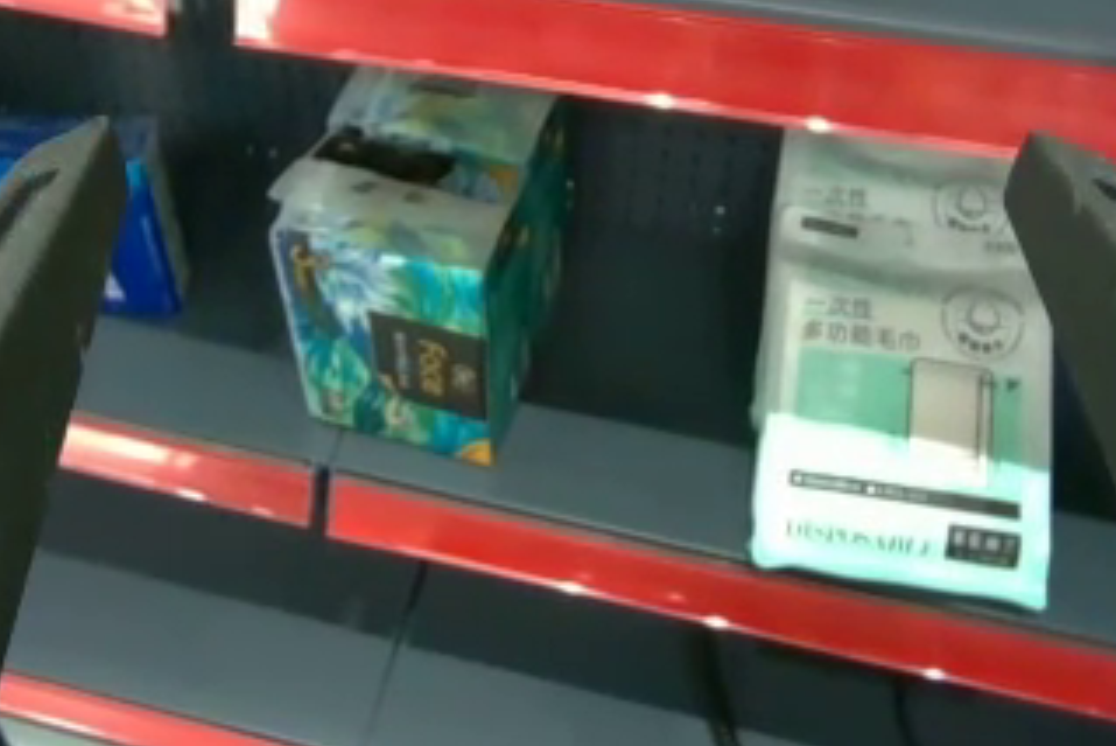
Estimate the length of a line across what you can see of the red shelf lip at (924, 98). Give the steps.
Actual span ≈ 3.8 cm
Edges: (918, 142), (933, 42)
Span in pixels = √((933 − 918)² + (142 − 42)²) = 101 px
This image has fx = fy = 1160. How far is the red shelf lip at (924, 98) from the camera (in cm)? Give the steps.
Depth = focal length × actual span / span in pixels = 1160 × 3.8 / 101 = 43.6 cm
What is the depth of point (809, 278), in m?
0.733
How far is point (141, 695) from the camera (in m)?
0.946
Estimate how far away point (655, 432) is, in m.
0.768
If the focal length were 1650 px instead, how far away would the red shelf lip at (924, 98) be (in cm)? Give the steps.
Depth = focal length × actual span / span in pixels = 1650 × 3.8 / 101 = 62.1 cm
